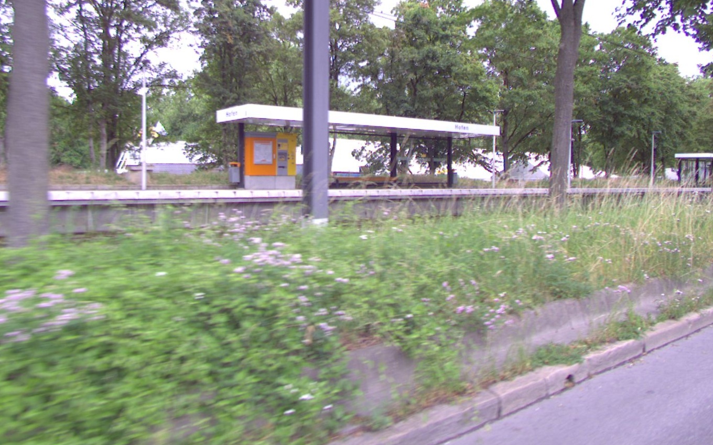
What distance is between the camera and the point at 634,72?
126 feet

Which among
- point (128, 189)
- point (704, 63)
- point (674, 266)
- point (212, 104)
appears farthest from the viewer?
point (212, 104)

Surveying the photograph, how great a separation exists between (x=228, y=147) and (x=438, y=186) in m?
9.29

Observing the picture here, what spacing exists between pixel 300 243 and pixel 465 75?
28277 mm

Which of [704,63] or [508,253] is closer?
[508,253]

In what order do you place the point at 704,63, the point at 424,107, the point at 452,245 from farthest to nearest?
the point at 424,107 → the point at 704,63 → the point at 452,245

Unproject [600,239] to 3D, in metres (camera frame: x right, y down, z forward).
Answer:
(2.85, 0.18, 6.37)

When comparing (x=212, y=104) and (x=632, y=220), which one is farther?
(x=212, y=104)

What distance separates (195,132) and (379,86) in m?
9.88

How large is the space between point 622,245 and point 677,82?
150 feet

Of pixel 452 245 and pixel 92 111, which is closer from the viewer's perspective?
pixel 452 245

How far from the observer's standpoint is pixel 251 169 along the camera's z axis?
18.7 meters

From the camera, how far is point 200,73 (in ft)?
69.0

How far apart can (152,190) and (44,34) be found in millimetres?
11403

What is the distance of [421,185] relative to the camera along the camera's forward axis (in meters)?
25.4

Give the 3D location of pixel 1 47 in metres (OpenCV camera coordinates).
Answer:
(-10.58, -4.99, 14.48)

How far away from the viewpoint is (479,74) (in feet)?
93.0

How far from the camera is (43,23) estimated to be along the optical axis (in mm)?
3763

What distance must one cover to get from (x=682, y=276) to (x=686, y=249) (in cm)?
76

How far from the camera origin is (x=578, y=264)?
20.1ft

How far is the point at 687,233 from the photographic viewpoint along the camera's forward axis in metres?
7.02

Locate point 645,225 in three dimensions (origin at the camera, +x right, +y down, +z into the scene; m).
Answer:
(4.00, 0.03, 7.58)

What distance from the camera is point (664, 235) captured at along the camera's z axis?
7.36 meters
